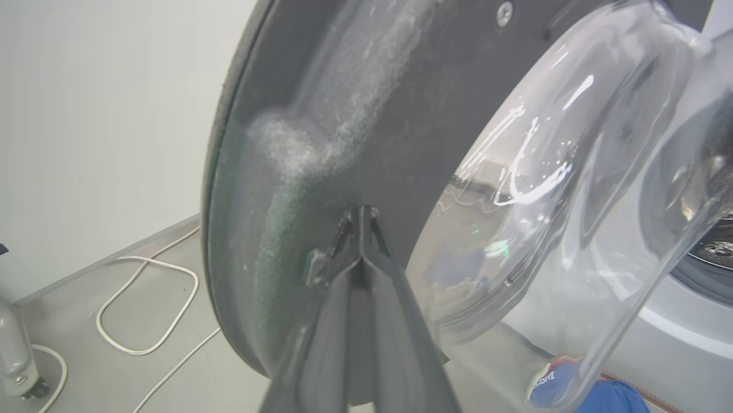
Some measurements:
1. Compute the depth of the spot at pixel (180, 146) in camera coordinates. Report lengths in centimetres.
70.5
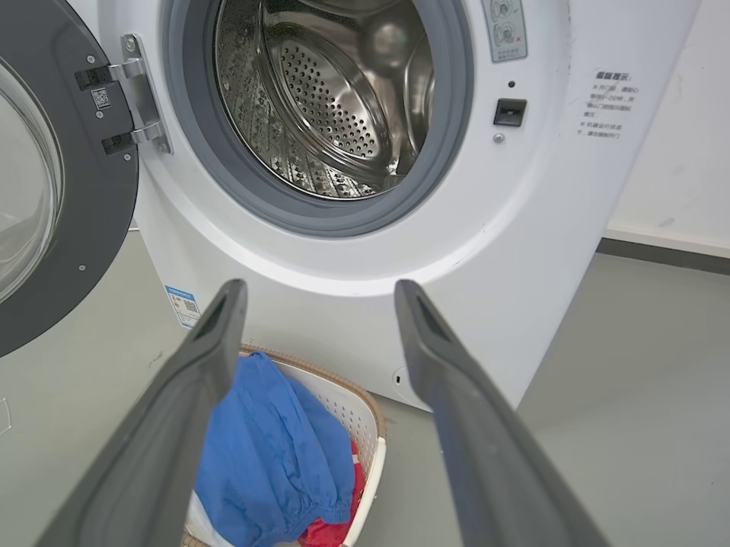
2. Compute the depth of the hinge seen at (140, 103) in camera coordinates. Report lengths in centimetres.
42.5
